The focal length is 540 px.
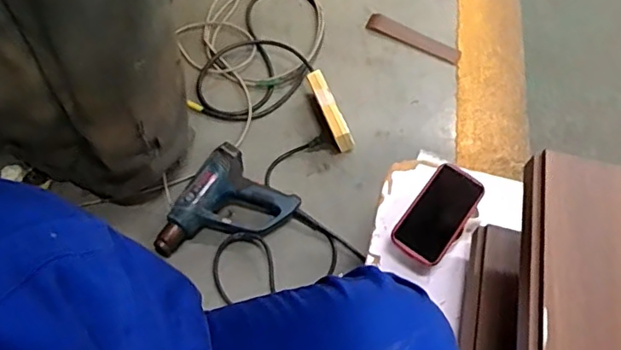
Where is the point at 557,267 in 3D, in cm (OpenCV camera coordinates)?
(26.8, 10.0, 58.9)

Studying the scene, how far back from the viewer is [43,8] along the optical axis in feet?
2.632

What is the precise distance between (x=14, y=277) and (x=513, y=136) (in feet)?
3.712

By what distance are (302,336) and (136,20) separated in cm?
57.4

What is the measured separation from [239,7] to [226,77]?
0.226 m

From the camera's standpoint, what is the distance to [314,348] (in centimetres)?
36.3

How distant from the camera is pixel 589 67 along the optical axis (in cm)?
129.3

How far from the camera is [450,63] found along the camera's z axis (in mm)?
1257

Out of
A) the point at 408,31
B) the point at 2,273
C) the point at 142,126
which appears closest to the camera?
the point at 2,273

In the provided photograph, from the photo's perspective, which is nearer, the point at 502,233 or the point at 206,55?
the point at 502,233

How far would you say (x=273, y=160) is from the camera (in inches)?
44.01

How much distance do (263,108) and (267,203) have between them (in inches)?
9.79

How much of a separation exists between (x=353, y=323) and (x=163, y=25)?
2.028 ft

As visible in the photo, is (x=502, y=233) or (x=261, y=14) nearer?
(x=502, y=233)

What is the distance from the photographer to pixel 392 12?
1332 millimetres

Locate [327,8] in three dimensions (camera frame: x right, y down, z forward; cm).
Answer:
(4.3, -40.9, 132.9)

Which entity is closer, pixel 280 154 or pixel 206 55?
pixel 280 154

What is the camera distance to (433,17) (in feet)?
4.335

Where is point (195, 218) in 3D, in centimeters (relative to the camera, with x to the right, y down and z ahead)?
(-21.2, 8.1, 100.2)

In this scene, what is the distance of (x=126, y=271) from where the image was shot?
230mm

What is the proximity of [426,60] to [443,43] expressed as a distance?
0.066 metres

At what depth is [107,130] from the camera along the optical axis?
3.097 feet

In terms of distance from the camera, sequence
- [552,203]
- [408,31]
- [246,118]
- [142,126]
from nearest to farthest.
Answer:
1. [552,203]
2. [142,126]
3. [246,118]
4. [408,31]
